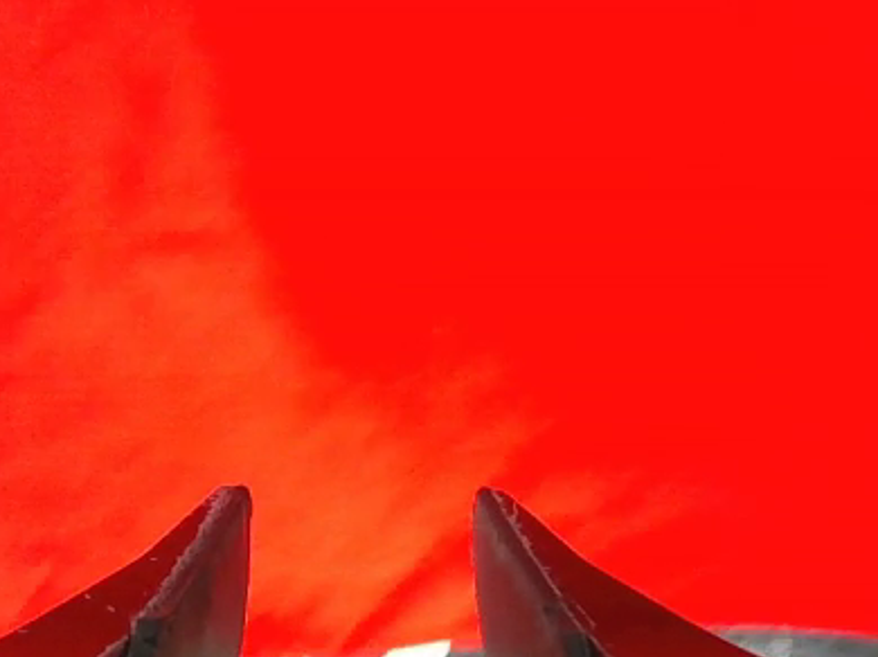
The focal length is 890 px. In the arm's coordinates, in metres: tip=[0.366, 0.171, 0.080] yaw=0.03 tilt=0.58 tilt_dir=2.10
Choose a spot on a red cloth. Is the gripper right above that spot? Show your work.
Red cloth: pixel (316, 183)
Going straight down, the gripper lands at: (447, 380)
Error right in the image: about -0.030 m
Error up in the image: about 0.045 m
Image right, in the arm's axes = (cos(yaw), sin(yaw)) = (cos(0.03), sin(0.03)) = (1.000, 0.030)
Image up, in the arm's axes = (-sin(yaw), cos(yaw)) = (-0.030, 1.000)
Move = error right * image right + error up * image up = -0.030 * (1.000, 0.030) + 0.045 * (-0.030, 1.000) = (-0.031, 0.044) m
Goal = tip + move = (0.366, 0.171) + (-0.031, 0.044) = (0.335, 0.215) m
Distance to move = sqrt((-0.031)^2 + 0.044^2) = 0.054 m
Lined up (within 0.02 m)? 0.054 >= 0.02, so no
